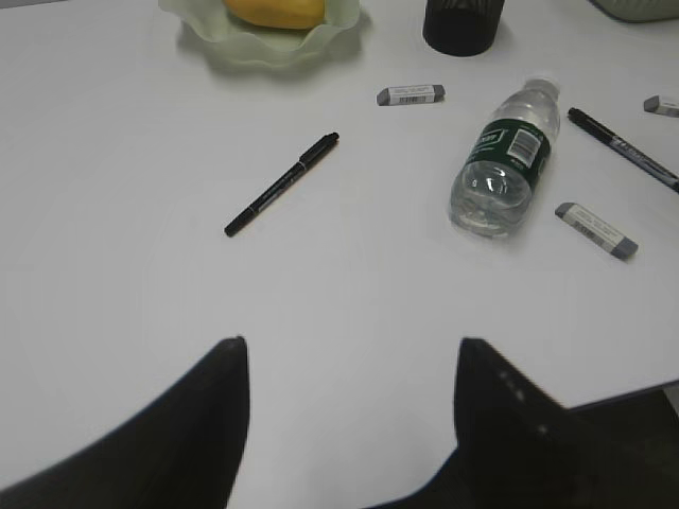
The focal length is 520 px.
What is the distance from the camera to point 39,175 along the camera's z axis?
18.03 inches

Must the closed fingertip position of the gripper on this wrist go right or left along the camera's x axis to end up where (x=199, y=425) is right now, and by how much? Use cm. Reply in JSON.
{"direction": "left", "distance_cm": 2.6}

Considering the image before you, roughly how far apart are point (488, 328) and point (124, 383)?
0.836 feet

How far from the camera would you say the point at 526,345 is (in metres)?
0.371

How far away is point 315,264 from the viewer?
407 millimetres

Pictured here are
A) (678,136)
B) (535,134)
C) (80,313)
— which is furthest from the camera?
(678,136)

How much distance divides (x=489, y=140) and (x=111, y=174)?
32.2 centimetres

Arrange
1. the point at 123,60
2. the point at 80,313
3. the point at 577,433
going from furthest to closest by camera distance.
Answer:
the point at 123,60 > the point at 80,313 > the point at 577,433

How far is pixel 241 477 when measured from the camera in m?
0.320

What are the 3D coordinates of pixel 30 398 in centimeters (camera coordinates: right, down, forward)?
(-20.4, 10.7, 34.6)

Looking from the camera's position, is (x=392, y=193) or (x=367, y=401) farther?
(x=392, y=193)

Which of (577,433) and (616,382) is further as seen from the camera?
(616,382)

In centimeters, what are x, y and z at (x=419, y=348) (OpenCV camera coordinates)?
(5.6, 8.0, 36.8)

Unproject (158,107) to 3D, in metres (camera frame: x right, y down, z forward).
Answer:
(-0.176, -0.124, 0.509)

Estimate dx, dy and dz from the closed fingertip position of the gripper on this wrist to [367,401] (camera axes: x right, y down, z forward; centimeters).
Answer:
(1.6, 7.5, 22.7)

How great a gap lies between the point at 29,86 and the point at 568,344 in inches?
21.48

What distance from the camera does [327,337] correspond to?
14.65 inches

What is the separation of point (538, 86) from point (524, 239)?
0.472 feet

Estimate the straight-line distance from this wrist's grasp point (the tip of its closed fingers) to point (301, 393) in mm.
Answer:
242

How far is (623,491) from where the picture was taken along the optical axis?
0.064 m

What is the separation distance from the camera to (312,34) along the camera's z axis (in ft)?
1.671

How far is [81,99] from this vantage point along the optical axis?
20.28 inches

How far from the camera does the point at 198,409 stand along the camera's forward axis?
87mm

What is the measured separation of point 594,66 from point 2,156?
0.583 metres

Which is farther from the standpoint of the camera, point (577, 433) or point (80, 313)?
point (80, 313)

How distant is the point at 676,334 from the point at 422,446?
20.4cm

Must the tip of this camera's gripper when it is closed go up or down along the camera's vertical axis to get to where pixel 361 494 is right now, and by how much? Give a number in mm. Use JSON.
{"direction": "down", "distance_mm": 120}
